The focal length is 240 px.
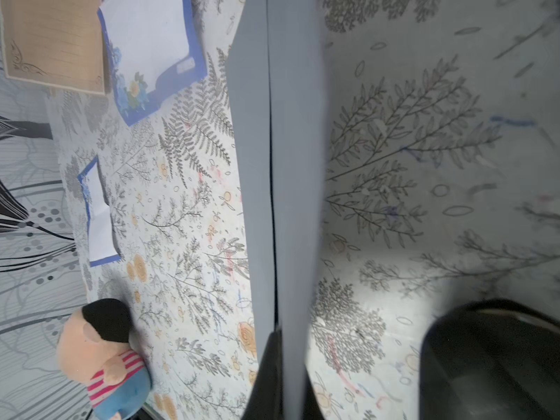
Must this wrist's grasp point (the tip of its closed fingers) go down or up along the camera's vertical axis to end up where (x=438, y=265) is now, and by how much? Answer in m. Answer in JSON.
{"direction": "up", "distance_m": 0.024}

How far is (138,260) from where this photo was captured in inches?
13.79

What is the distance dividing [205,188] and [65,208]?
1.992ft

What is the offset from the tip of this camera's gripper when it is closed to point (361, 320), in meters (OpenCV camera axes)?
(0.050, 0.014, 0.053)

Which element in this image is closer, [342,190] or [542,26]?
[542,26]

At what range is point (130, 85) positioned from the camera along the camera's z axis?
275mm

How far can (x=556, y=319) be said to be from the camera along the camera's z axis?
9.6cm

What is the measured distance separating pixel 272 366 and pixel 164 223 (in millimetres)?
253

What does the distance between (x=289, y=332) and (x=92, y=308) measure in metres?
0.417

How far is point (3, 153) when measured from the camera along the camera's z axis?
1.738ft

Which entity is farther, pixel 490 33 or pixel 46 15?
pixel 46 15

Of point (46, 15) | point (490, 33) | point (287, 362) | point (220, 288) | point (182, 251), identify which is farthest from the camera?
point (46, 15)

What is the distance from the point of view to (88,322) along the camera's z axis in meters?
0.343

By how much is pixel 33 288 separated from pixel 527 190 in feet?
2.737

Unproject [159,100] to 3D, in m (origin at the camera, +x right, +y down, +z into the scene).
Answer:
(-0.129, -0.109, 0.252)

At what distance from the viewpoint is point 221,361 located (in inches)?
9.91

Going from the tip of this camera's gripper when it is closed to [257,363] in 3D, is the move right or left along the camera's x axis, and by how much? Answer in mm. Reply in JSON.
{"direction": "left", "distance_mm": 22}

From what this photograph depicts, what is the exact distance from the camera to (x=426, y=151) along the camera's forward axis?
0.377ft

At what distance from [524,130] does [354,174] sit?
71 mm

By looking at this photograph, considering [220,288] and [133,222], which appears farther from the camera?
[133,222]

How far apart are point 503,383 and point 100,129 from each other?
48.9 centimetres

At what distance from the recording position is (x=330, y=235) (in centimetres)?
15.2

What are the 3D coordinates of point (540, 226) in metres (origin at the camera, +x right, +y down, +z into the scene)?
(0.106, 0.006, 0.095)

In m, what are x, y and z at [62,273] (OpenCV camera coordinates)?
(-0.543, 0.149, 0.591)

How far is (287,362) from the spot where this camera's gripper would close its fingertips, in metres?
0.021

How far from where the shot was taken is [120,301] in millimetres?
401

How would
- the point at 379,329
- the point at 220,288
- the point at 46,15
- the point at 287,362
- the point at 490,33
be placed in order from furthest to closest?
the point at 46,15 → the point at 220,288 → the point at 379,329 → the point at 490,33 → the point at 287,362
